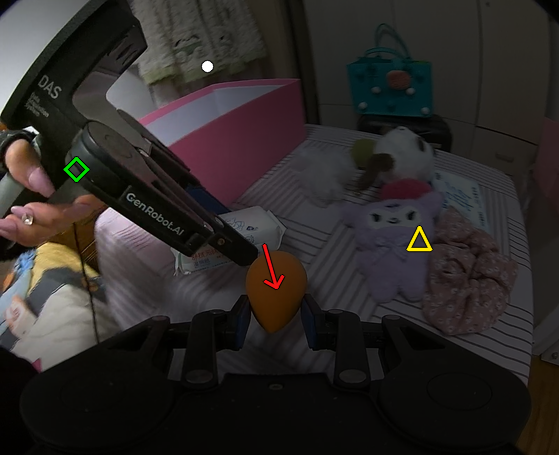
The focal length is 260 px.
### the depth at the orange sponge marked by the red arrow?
~0.141 m.

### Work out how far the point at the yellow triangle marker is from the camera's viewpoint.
~0.187 m.

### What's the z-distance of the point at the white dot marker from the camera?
~0.804 m.

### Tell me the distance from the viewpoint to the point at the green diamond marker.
~0.083 m.

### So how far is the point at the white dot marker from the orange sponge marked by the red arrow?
~0.998 m.

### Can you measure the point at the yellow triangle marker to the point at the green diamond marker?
~0.226 m.

